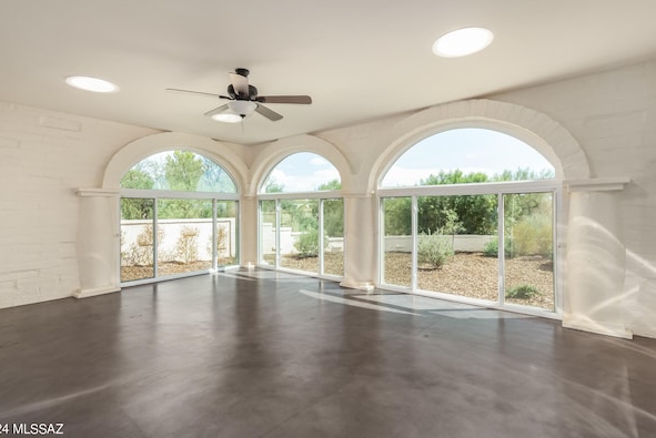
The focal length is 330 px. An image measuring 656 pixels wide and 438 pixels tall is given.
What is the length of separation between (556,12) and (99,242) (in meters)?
7.00

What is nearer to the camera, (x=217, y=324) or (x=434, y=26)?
(x=434, y=26)

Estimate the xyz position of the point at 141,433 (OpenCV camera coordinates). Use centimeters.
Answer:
(-127, 145, 221)

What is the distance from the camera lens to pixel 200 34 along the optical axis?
117 inches

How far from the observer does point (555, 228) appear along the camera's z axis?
14.9 feet

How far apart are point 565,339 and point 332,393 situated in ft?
9.58

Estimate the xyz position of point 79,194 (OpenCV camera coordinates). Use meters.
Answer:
(-4.32, -0.43, 5.58)

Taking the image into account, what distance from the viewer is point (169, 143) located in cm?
660

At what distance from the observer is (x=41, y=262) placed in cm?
524

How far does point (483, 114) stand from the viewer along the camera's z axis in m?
4.77

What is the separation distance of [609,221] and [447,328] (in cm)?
229

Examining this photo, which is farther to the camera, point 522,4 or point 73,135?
point 73,135

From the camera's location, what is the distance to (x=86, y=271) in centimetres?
561

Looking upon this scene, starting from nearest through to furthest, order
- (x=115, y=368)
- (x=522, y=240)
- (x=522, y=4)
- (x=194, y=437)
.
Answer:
1. (x=194, y=437)
2. (x=522, y=4)
3. (x=115, y=368)
4. (x=522, y=240)

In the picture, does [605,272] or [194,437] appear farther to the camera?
[605,272]

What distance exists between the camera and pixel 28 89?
4287mm

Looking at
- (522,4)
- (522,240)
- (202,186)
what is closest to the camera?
(522,4)

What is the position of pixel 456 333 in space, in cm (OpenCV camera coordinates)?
(157, 139, 403)

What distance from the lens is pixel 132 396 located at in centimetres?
264

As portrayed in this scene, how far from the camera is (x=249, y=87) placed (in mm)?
3698

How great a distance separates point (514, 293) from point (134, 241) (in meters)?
6.94

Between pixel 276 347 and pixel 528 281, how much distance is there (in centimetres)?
375

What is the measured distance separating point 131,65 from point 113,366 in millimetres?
3190
